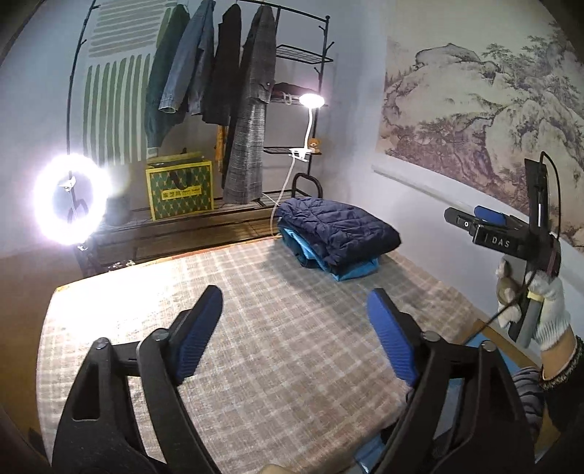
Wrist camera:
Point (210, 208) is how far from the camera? about 112 cm
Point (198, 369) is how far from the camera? about 33 cm
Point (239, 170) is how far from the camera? about 97 cm
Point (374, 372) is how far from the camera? about 35 cm
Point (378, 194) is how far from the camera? about 141 cm
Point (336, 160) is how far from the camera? about 172 cm
